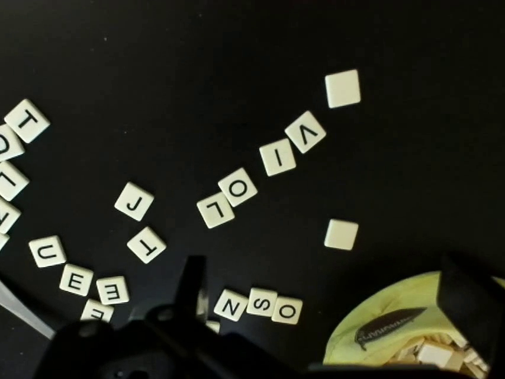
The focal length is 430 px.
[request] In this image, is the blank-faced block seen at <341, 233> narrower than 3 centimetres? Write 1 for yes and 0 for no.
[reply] 1
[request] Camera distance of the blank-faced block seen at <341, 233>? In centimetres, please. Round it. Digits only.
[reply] 29
